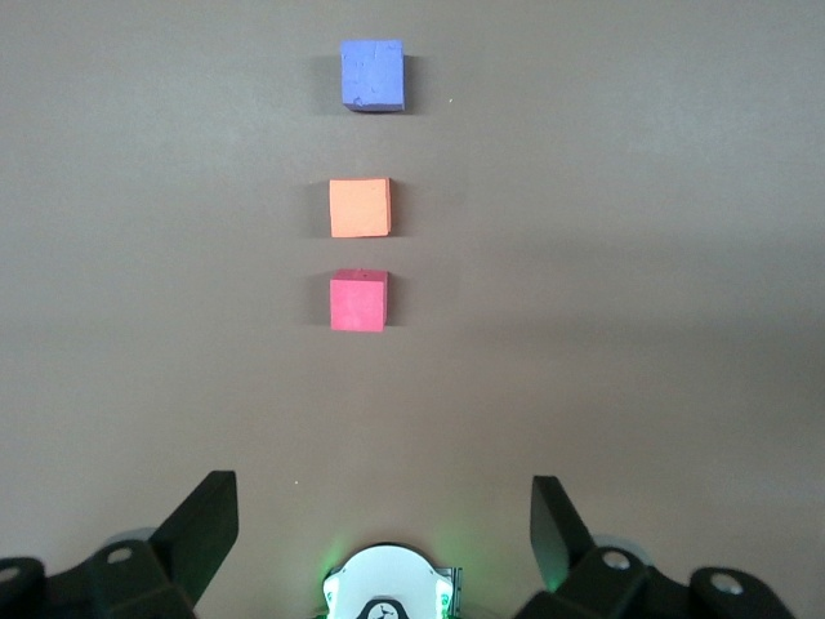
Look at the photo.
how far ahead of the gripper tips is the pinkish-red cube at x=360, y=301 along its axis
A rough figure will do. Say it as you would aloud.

Three hundred ninety-nine millimetres

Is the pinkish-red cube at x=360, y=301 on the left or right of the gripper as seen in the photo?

Left

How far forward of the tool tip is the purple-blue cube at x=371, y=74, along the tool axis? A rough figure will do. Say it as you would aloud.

Three hundred fifty-six millimetres

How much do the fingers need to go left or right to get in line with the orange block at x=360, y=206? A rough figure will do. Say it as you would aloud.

Left fifty millimetres

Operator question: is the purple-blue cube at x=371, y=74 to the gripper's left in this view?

Yep

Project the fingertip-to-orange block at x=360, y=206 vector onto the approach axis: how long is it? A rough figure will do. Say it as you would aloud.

Three hundred seventy-six millimetres

